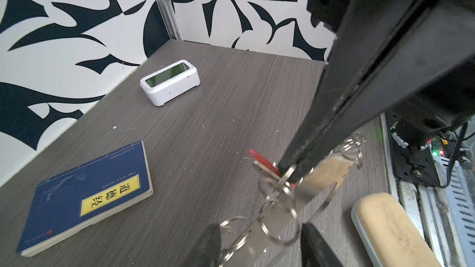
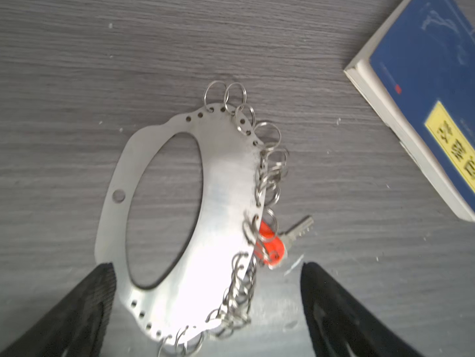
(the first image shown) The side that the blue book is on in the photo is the left.
